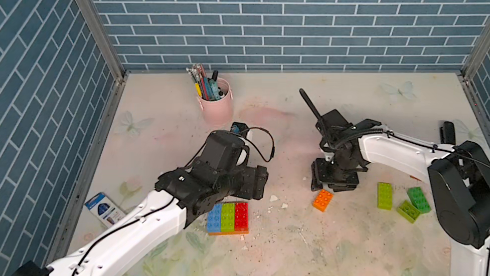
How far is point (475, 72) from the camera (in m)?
1.249
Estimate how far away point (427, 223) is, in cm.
91.1
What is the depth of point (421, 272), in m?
0.839
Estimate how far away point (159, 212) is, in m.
0.526
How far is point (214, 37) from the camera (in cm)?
117.0
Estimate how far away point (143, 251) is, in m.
0.503
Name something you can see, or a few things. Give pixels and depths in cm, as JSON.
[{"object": "lime lego brick", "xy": [385, 190], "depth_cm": 95.1}, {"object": "lime green lego brick", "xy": [228, 211], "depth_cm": 88.5}, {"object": "lime tilted lego brick", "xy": [407, 209], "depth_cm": 91.0}, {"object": "red lego brick", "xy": [243, 218], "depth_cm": 87.5}, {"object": "blue white card box", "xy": [107, 212], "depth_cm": 90.6}, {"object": "pink pen cup", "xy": [218, 112], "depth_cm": 106.4}]
